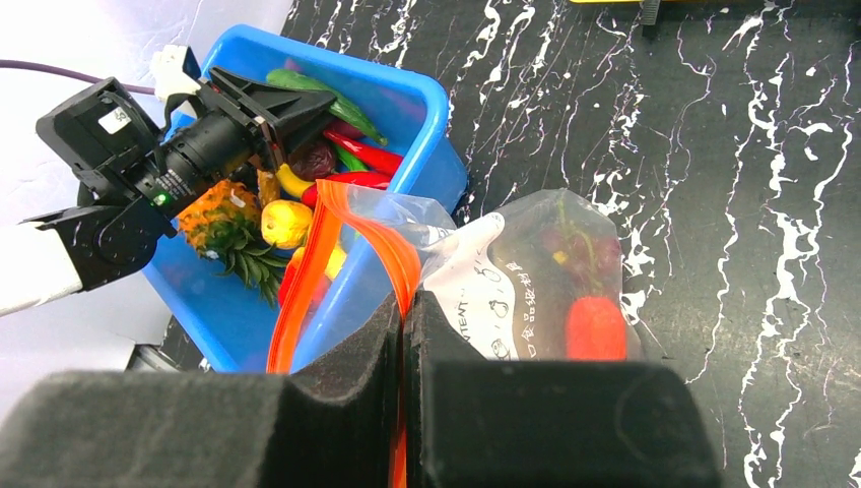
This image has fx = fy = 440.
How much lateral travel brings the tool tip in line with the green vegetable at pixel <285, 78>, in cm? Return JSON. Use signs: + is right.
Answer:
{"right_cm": -14.7}
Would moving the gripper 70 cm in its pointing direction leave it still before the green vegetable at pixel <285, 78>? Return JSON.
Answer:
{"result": false}
